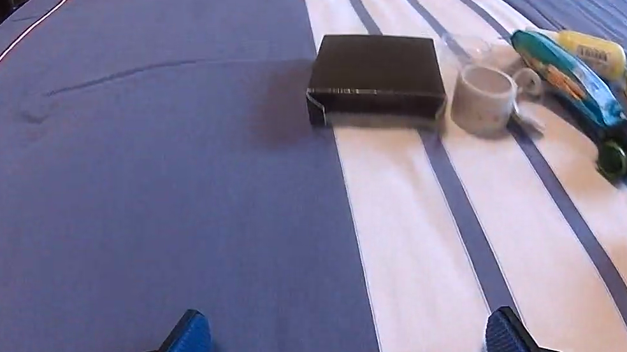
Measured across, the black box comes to 6.9 cm.
